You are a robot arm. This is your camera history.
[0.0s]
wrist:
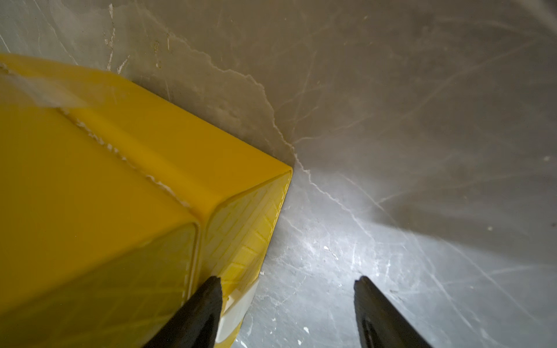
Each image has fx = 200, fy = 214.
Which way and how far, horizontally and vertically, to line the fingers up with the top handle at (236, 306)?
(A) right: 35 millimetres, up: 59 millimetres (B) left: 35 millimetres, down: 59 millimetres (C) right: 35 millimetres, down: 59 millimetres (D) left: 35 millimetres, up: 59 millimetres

(B) left: 35 millimetres, down: 59 millimetres

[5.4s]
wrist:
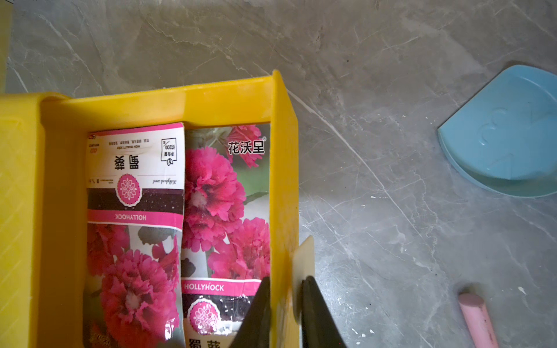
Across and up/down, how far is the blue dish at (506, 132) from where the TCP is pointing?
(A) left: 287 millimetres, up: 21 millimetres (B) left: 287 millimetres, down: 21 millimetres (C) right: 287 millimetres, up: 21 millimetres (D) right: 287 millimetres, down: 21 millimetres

(C) right: 287 millimetres, up: 21 millimetres

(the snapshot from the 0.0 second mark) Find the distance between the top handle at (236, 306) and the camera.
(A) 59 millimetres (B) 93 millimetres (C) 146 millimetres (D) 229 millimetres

(C) 146 millimetres

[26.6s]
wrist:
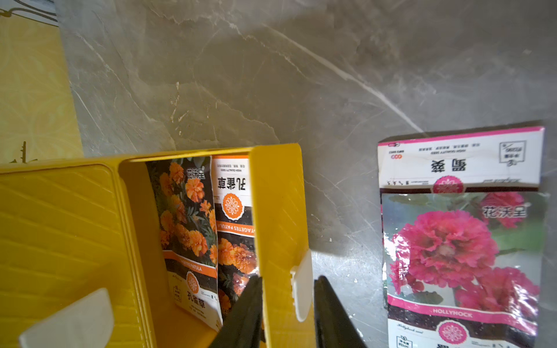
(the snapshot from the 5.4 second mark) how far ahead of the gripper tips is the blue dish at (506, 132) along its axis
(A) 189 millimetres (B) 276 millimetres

(A) 189 millimetres

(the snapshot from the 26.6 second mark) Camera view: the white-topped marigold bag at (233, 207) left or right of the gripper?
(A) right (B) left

(B) left

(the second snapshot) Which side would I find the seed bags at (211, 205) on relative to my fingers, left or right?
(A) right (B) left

(B) left

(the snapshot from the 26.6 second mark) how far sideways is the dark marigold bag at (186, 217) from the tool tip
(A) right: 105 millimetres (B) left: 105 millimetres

(B) left: 105 millimetres

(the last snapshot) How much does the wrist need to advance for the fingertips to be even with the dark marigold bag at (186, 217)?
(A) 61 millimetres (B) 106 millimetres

(B) 106 millimetres

